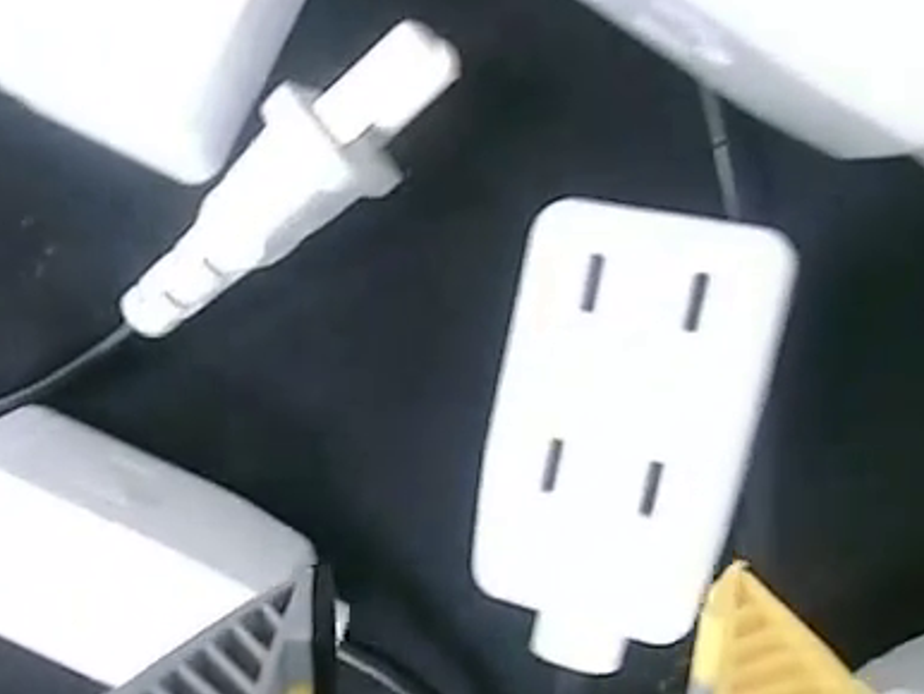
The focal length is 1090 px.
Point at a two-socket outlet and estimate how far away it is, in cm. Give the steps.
Position in the image: (635, 427)
Endpoints: (573, 670), (670, 213)
Size in the image = √((670 − 573)² + (670 − 213)²) = 467 px
Physical size ≈ 5.7 cm
Depth = focal length × physical size ÷ size in the image = 1090 × 5.7 ÷ 467 = 13.3 cm
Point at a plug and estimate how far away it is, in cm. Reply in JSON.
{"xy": [290, 173], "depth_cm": 13.2}
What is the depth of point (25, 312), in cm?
15.9
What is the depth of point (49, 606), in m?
0.14
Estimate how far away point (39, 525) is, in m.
0.13
